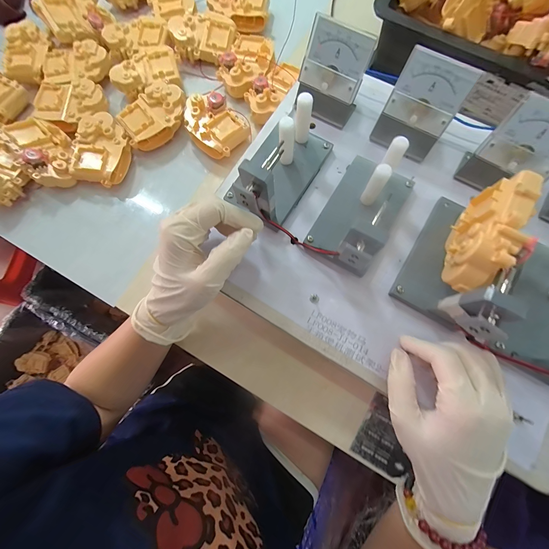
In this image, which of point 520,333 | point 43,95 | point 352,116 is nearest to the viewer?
point 520,333

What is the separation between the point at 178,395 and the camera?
43.8cm

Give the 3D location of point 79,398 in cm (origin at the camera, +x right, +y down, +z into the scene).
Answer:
(-21.1, 13.4, 27.8)

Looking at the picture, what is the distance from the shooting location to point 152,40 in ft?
1.299

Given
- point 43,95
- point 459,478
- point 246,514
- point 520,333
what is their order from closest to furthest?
point 459,478 → point 520,333 → point 246,514 → point 43,95

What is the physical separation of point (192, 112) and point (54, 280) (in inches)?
32.77

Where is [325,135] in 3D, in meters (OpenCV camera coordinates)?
(0.060, -0.162, 0.301)

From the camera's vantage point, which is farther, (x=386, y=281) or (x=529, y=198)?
(x=386, y=281)

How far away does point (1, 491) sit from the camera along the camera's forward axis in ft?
0.521

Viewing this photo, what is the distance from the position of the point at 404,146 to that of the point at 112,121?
38.2cm

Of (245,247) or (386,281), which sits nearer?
(245,247)

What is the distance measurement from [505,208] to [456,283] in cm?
6.4

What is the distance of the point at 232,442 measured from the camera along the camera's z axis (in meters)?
0.411

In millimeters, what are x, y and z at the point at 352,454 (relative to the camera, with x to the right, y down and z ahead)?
(86, 199, 284)

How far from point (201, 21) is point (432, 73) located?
37.2 cm

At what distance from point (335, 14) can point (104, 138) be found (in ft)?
1.412

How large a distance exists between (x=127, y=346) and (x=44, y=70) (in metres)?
0.432

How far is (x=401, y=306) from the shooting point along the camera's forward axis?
250 millimetres

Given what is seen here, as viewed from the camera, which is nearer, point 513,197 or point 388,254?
point 513,197

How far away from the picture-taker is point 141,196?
399 millimetres

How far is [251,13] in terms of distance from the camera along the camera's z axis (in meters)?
0.409

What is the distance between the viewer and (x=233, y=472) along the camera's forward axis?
0.322 metres

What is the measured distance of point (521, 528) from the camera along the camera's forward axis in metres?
0.249
